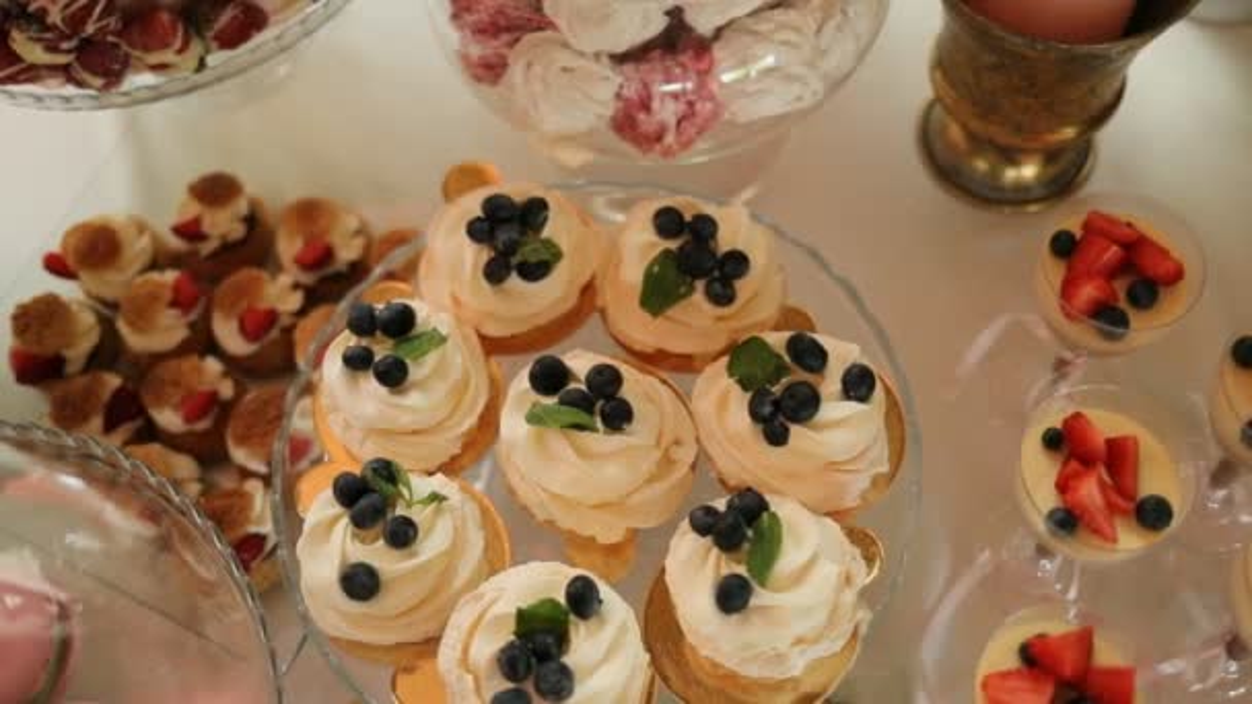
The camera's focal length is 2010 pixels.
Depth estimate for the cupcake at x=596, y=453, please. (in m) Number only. 0.694
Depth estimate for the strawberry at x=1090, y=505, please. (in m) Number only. 0.731
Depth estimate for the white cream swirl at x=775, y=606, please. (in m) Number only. 0.654
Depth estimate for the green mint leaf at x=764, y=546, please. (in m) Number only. 0.655
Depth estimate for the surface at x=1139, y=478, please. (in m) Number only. 0.748
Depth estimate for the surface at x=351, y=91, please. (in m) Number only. 0.876
